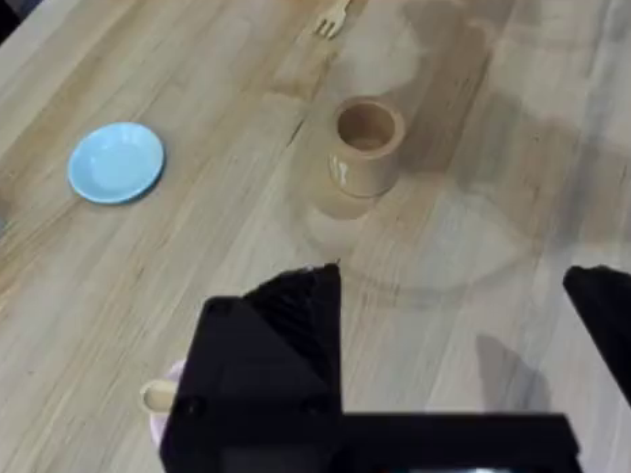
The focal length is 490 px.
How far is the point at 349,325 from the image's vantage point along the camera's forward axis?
0.361 metres

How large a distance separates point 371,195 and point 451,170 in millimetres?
73

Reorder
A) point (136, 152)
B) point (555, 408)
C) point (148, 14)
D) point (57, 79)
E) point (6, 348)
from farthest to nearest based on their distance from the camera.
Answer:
point (148, 14)
point (57, 79)
point (136, 152)
point (6, 348)
point (555, 408)

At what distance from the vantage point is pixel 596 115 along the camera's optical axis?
16.77 inches

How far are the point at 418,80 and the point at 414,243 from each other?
0.544ft

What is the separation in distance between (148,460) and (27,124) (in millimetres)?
318

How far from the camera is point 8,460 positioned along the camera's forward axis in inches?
13.36

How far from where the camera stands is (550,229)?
0.383 meters

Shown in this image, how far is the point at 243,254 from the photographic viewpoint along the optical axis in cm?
39.2

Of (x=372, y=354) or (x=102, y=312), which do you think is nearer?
(x=372, y=354)

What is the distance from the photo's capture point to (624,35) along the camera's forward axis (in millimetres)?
462

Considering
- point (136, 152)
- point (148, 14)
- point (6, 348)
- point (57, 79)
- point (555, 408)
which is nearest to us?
point (555, 408)

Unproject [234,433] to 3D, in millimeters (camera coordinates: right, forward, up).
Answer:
(-16, 101, -40)

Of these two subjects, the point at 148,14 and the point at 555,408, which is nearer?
the point at 555,408

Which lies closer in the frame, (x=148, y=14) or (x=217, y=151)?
(x=217, y=151)

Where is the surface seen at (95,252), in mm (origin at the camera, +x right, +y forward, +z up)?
(-173, 402, -13)

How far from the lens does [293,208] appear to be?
407mm

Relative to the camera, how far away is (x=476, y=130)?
427 mm

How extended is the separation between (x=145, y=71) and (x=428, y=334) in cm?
35.6

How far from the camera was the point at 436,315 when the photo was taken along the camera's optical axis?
360mm

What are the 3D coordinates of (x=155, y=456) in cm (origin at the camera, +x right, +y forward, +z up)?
(-10.6, 33.4, -14.6)

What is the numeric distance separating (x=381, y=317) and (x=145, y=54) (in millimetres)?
343

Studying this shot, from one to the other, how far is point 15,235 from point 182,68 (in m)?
0.208
